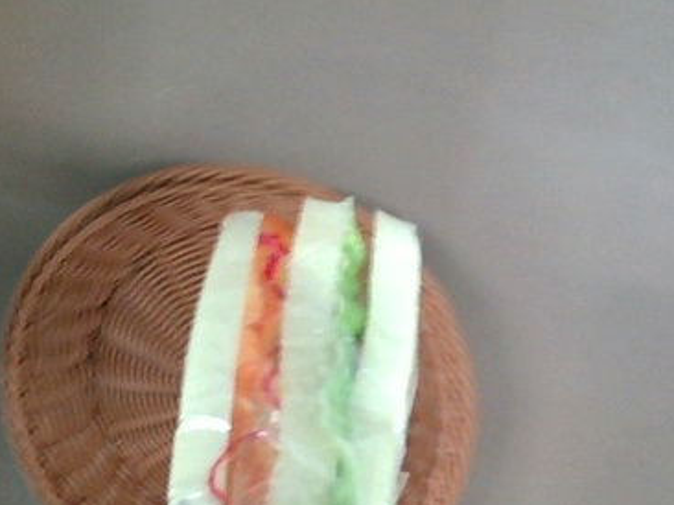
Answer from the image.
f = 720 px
**Question:** how about point (284, 231), is it farther than 28 cm from the camera
A: No
B: Yes
**Answer:** A

**Question:** Relative to the camera, is point (282, 452) nearer than point (151, 387)?
A: Yes
B: No
**Answer:** A

**Question:** What's the camera depth reading for point (352, 465)?
A: 29 cm
B: 13 cm
C: 138 cm
D: 63 cm
**Answer:** B

